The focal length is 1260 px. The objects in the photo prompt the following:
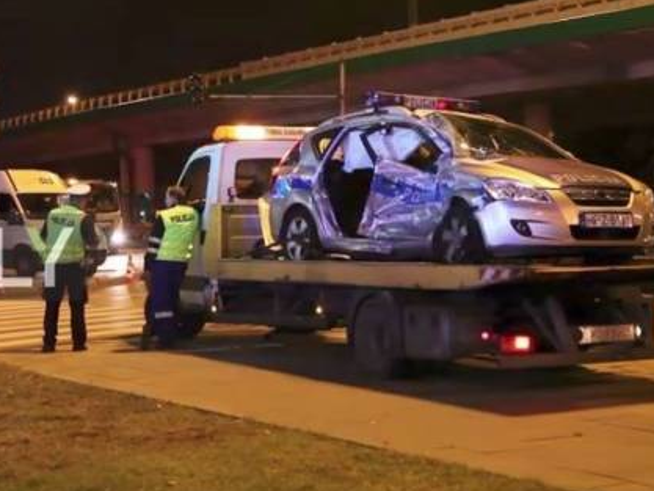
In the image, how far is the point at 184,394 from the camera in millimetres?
10836

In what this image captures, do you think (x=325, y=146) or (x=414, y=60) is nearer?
(x=325, y=146)

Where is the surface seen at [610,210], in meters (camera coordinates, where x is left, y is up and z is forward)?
(-2.32, 0.28, 10.41)

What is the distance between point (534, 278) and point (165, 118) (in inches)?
2355

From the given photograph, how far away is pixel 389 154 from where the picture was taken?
11.8 metres

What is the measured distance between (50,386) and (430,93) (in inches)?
1649

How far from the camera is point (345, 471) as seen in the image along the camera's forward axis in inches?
291

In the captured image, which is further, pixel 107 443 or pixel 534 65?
pixel 534 65

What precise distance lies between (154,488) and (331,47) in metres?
49.9

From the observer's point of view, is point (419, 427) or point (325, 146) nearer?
point (419, 427)

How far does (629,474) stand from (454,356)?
317 centimetres

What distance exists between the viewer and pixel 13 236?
30145 mm

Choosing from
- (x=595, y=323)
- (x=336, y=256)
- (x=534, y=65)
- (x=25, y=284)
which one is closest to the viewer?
(x=595, y=323)

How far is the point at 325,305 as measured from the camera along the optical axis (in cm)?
1244

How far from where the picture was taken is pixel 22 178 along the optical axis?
31.0m

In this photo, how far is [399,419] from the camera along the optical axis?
9469 mm

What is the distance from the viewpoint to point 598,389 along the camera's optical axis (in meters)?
11.0

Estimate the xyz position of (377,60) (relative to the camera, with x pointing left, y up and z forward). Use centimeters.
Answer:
(-203, 750, 5092)

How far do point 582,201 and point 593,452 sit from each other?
2.79 meters

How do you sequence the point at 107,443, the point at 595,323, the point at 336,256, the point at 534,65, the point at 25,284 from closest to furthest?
the point at 107,443, the point at 595,323, the point at 336,256, the point at 25,284, the point at 534,65

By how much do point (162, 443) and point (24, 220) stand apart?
2253 centimetres

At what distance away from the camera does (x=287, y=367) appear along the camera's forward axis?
41.7 feet

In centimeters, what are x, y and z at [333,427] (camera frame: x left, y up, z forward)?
(-4, -132, 912)
